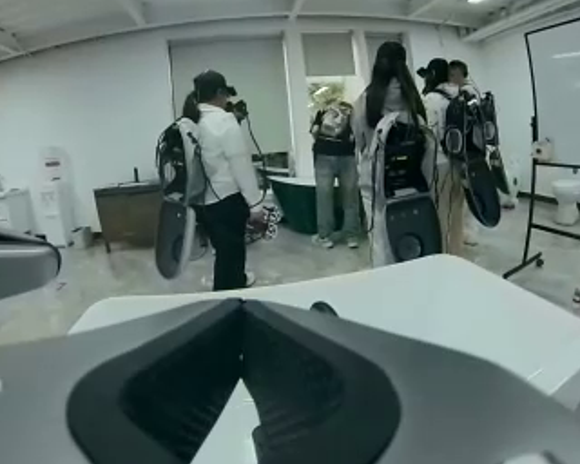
**Question:** Is the gap between the camera and pixel column 403, row 145 smaller than 2 m?
**Answer:** Yep.

**Question:** Please report the distance between the lens and pixel column 435, row 91. (in m) A rough figure will do. Digits only.
**Answer:** 1.5

**Question:** Depth reading at pixel column 241, row 71 (m)? A rough figure will do. Digits only.
**Answer:** 3.0

**Question:** What's the distance between pixel column 403, row 145 and pixel column 165, row 51 (m)? A rough figure will do. Digits only.
**Answer:** 2.9

